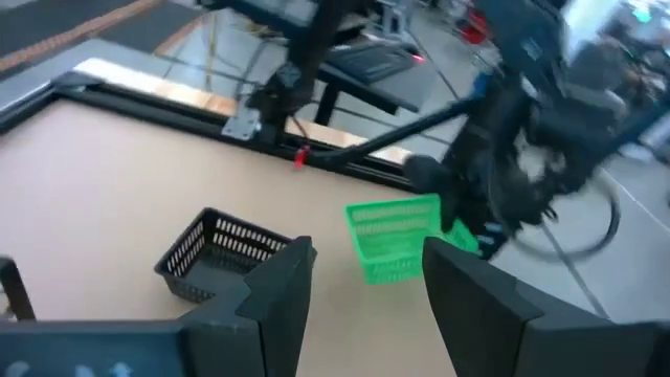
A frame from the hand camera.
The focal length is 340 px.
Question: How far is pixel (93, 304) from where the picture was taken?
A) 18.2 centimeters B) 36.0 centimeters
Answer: B

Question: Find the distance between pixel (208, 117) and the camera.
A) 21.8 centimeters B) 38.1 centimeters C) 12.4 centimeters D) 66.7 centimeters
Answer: D

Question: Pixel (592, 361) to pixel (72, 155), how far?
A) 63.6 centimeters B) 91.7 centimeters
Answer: A

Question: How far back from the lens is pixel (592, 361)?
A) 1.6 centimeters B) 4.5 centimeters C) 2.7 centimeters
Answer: B

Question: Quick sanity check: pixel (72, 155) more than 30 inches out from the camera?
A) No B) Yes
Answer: A

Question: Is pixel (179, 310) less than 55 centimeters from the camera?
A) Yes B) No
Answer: A

